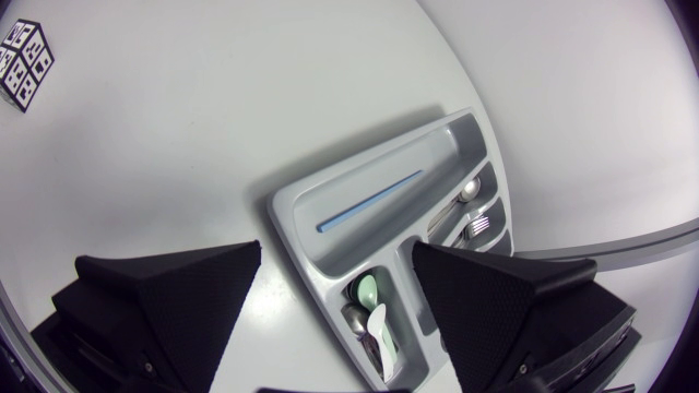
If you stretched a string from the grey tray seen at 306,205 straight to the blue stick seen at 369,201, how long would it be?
7.4 centimetres
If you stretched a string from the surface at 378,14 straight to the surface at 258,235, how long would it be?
40.2 centimetres
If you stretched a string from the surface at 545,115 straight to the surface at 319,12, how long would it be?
59.7 centimetres
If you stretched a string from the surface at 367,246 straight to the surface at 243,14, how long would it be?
28.1 centimetres
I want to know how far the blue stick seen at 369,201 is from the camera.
26.1 centimetres
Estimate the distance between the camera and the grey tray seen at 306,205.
22.0 centimetres
